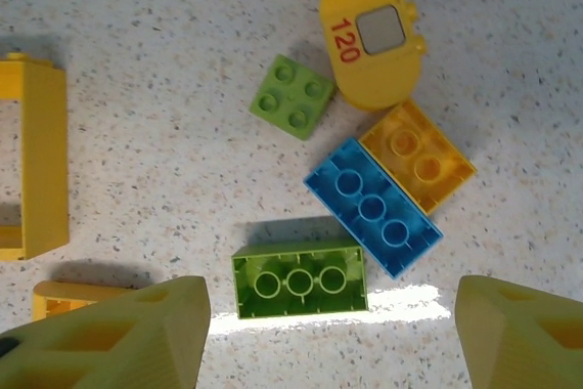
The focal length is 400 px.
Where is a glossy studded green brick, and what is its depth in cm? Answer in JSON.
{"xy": [300, 281], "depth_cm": 19.6}
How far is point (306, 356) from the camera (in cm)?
21.5
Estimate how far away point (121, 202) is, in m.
0.22
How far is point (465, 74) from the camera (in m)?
0.20
